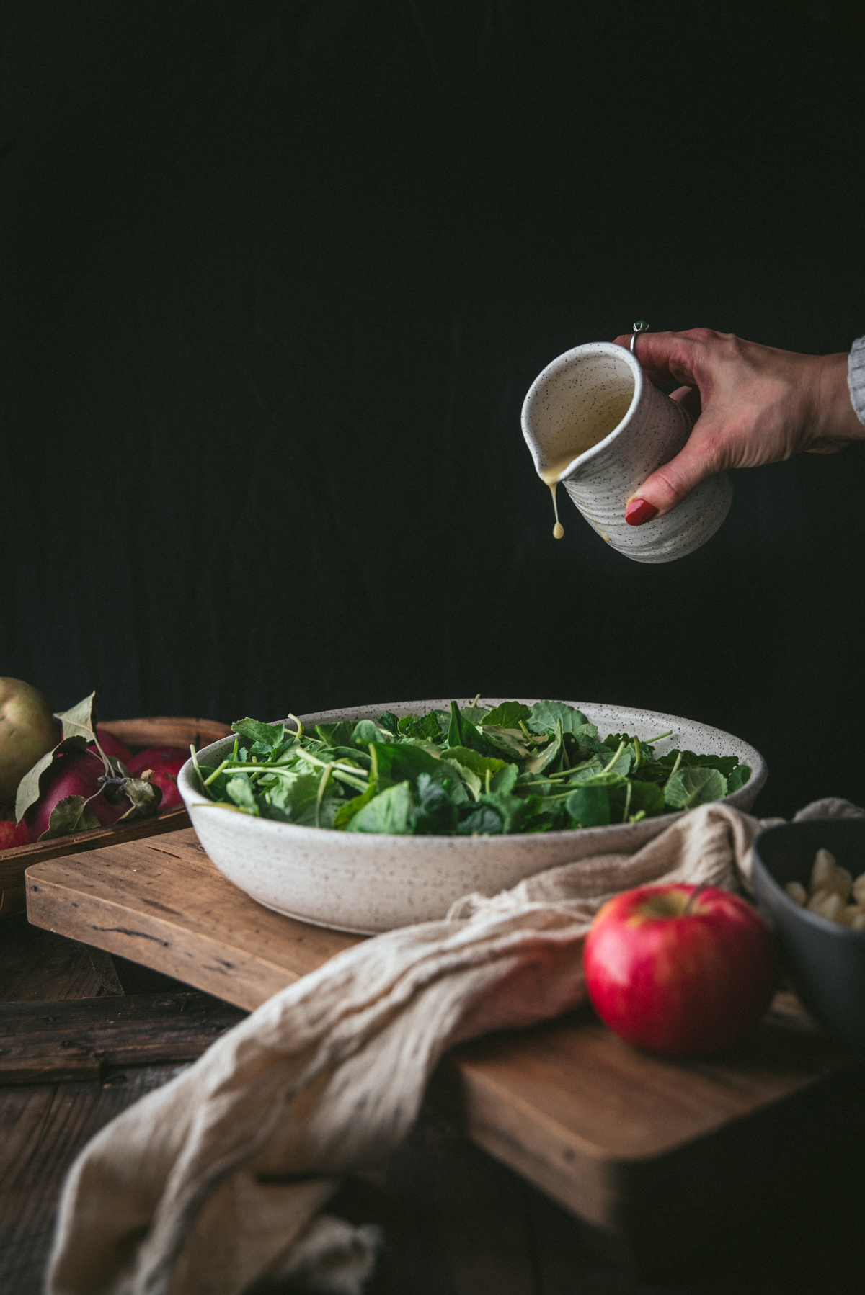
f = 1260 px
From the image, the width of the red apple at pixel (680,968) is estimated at 6.7 cm.
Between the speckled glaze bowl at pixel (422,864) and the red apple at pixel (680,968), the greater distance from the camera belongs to the speckled glaze bowl.
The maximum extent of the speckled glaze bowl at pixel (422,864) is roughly 23.7 cm.
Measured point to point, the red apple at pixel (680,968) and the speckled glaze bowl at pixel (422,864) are 13.1 cm apart.
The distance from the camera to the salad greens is 61.2 cm.
